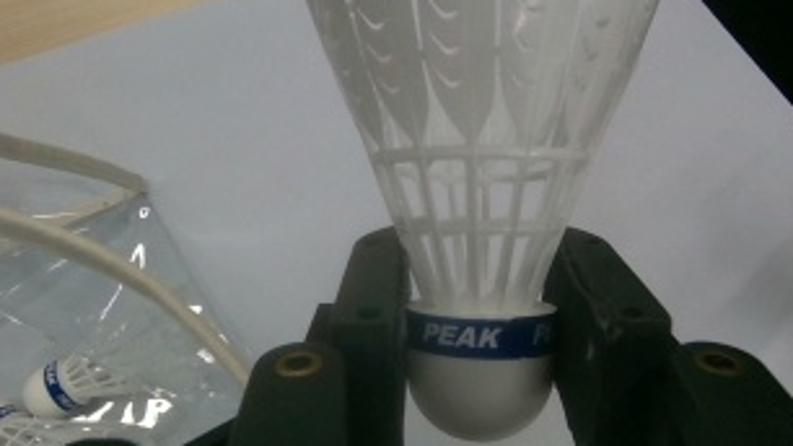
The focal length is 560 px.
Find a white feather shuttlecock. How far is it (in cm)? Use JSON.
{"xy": [73, 379], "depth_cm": 26.4}
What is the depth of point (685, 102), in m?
0.482
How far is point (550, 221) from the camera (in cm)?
8.3
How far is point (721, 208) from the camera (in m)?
0.453
